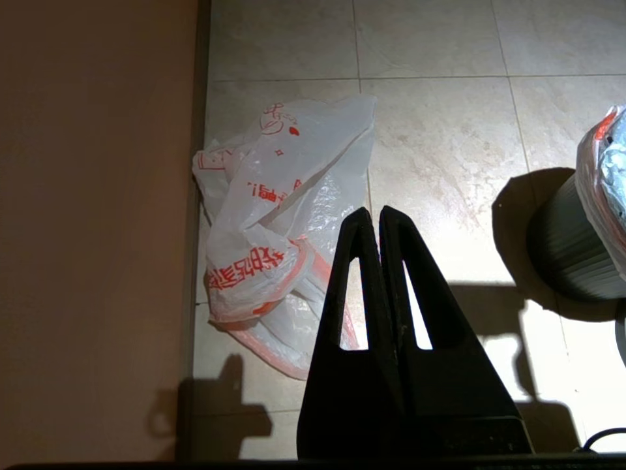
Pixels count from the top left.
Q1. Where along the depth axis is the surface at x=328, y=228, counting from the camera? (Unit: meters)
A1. 0.752

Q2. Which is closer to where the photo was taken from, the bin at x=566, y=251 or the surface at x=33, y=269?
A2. surface at x=33, y=269

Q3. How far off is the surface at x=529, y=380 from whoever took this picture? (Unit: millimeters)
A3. 700

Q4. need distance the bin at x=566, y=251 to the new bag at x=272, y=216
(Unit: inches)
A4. 18.8

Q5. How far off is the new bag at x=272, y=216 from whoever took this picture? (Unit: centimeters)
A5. 58.1

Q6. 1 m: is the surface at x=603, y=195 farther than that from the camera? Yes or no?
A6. No.

